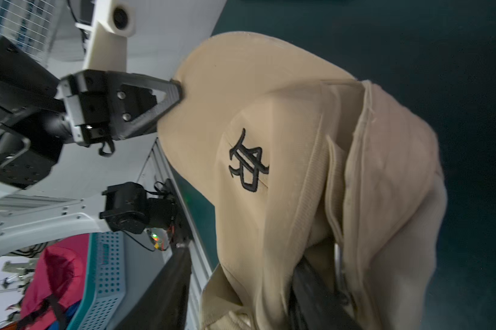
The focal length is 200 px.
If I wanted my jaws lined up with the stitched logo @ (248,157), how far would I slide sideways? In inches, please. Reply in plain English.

The off-center distance of the stitched logo @ (248,157) from the gripper centerline is 0.5 in to the right.

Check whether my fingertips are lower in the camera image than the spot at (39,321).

No.

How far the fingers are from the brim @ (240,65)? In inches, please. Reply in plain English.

The distance from the fingertips to the brim @ (240,65) is 5.5 in.

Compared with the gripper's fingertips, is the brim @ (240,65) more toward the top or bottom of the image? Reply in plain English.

The brim @ (240,65) is nearer the top of the image than the gripper's fingertips.

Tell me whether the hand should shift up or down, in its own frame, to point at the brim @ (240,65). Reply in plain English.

To aim directly at the brim @ (240,65), the end effector must shift, in its own frame, up.

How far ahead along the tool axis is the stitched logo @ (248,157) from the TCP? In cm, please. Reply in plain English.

In the gripper's forward direction, the gap from the tips to the stitched logo @ (248,157) measures 7.4 cm.

